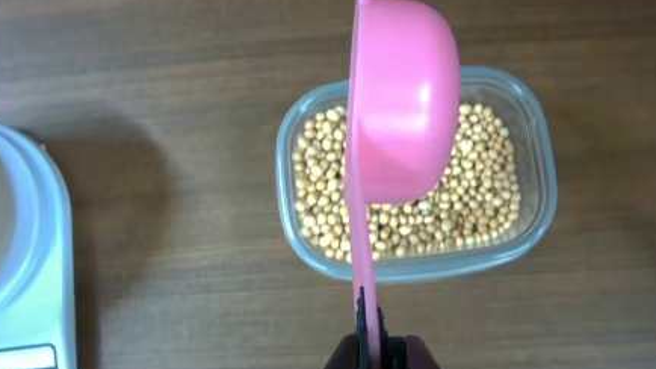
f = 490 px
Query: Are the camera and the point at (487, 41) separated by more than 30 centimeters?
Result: yes
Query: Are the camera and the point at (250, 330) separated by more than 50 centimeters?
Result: no
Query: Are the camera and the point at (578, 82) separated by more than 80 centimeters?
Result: no
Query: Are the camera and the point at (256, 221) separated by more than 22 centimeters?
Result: yes
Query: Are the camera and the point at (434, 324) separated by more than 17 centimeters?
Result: yes
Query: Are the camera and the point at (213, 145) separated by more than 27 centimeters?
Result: yes
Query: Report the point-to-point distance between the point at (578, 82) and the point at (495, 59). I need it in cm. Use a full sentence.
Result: The 3D distance between the point at (578, 82) and the point at (495, 59) comes to 6.4 centimeters.
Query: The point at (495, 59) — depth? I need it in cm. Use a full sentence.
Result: Seen from the camera, the point at (495, 59) lies at a depth of 35.6 centimeters.
